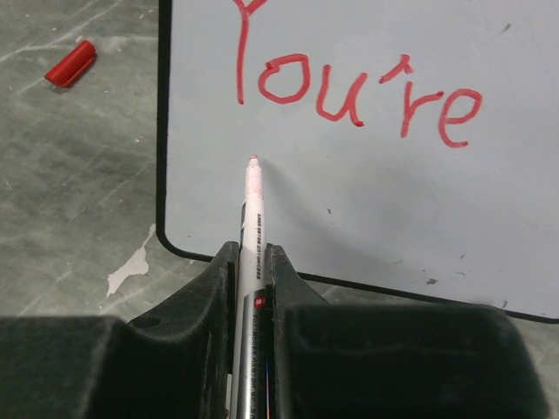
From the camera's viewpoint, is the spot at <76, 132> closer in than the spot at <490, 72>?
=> No.
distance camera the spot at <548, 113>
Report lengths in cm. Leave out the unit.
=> 17.7
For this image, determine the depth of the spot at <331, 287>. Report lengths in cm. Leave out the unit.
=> 28.3
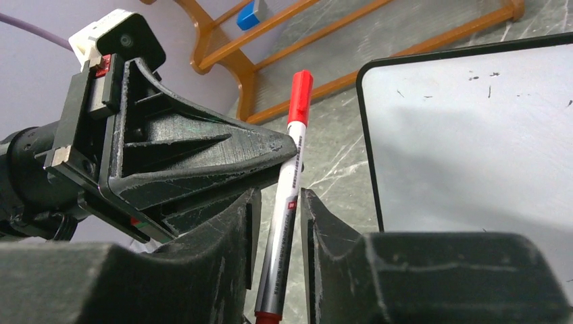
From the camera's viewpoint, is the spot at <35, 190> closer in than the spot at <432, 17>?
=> Yes.
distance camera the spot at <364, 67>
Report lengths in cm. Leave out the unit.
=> 24.6
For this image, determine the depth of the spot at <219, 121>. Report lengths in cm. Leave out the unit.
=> 15.8
